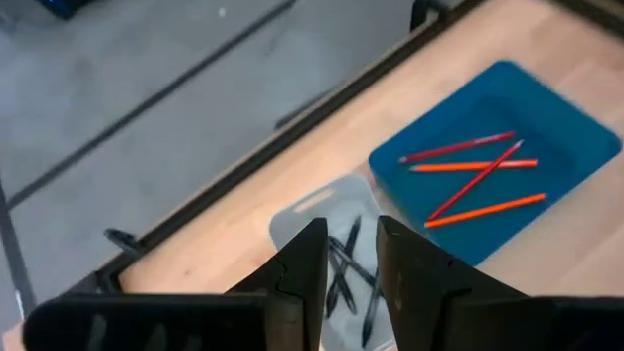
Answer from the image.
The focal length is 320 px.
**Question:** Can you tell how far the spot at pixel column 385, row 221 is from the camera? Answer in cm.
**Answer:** About 10.5 centimetres.

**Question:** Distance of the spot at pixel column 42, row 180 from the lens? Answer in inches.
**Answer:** About 67.8 inches.

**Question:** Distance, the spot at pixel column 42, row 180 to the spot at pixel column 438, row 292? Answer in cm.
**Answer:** About 221.7 centimetres.

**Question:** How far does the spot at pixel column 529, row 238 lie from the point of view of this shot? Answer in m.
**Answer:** About 0.411 metres.

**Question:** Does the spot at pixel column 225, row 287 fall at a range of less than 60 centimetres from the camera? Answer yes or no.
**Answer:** Yes.

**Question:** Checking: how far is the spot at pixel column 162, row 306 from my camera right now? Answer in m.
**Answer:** About 0.035 metres.

